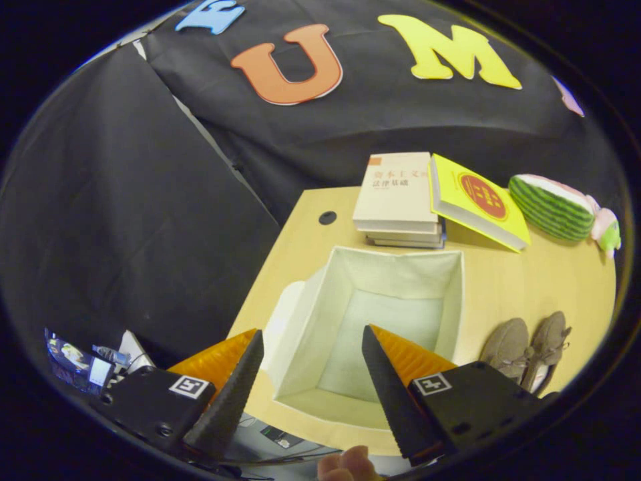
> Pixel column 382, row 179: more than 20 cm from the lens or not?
yes
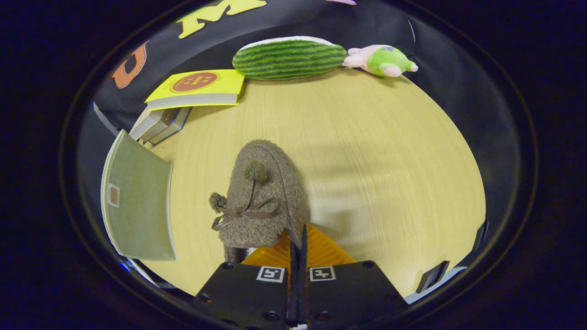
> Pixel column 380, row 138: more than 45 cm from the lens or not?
no
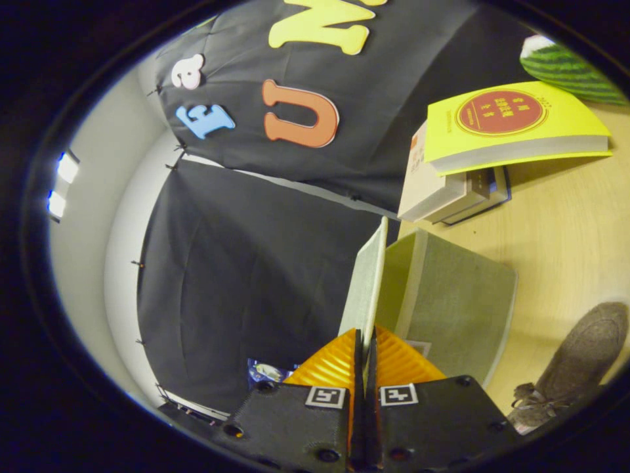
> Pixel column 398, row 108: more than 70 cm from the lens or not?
no
